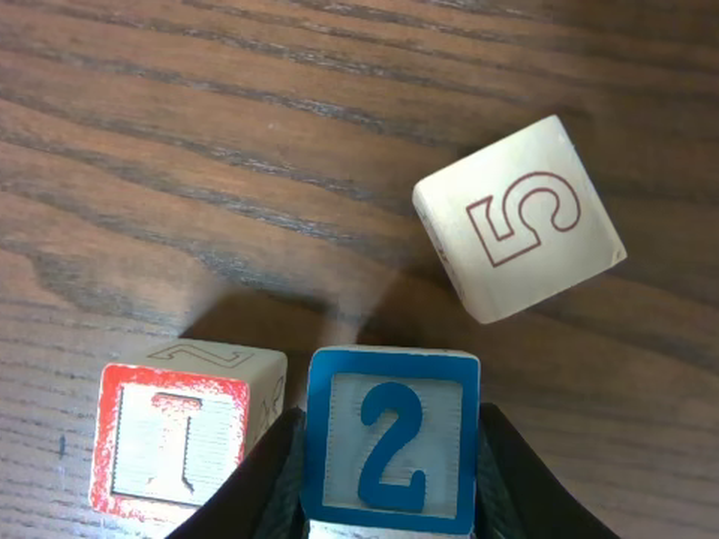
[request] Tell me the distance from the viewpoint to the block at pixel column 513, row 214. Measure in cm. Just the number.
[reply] 8.9
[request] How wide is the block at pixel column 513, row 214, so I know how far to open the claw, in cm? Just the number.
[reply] 3.0
